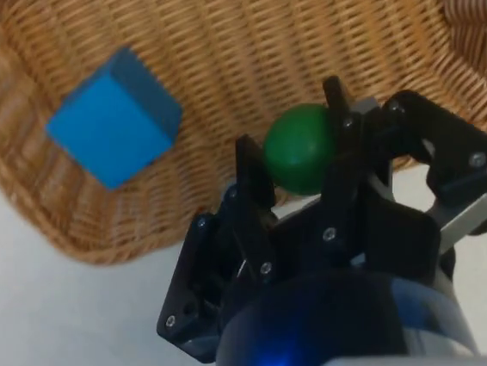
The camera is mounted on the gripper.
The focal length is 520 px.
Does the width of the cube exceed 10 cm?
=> No.
